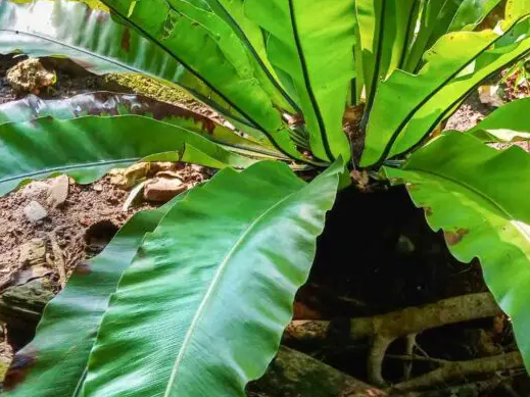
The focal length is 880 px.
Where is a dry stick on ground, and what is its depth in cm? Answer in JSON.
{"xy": [396, 326], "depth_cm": 112.0}
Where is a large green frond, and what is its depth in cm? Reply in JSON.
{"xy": [105, 107], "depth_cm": 115.0}
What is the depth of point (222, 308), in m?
0.774
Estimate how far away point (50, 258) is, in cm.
132.8
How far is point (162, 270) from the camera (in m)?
0.810
